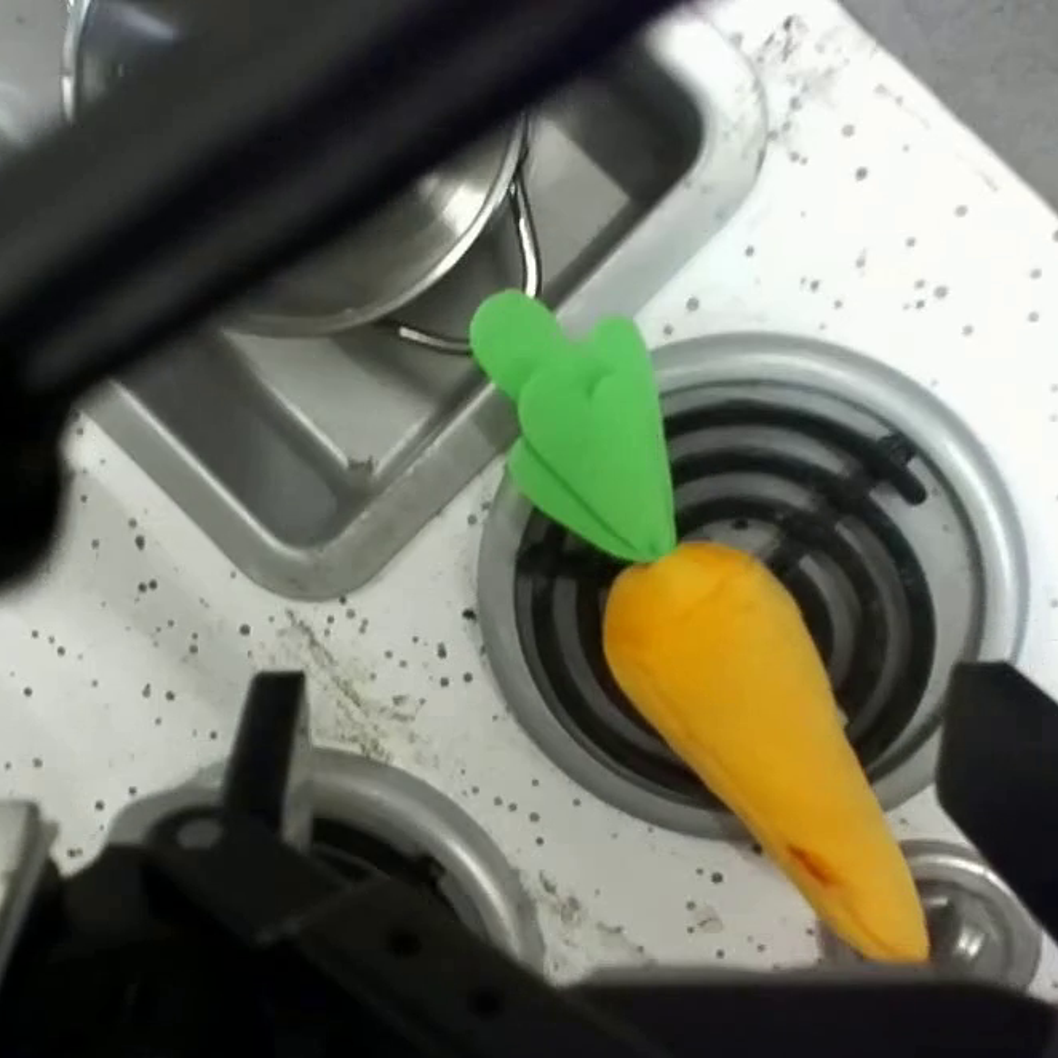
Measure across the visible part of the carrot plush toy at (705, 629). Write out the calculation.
Actual size ≈ 4.3 cm
Endpoints: (617, 682), (782, 585)
Apparent size = √((782 - 617)² + (682 - 585)²) = 191 px
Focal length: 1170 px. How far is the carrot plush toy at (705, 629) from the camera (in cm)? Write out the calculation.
Depth = focal length × actual size / apparent size = 1170 × 4.3 / 191 = 26.3 cm
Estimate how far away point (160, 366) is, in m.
0.34
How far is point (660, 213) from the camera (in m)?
0.28
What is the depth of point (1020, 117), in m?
0.79
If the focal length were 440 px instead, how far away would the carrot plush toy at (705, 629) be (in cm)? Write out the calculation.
Depth = focal length × actual size / apparent size = 440 × 4.3 / 191 = 9.9 cm
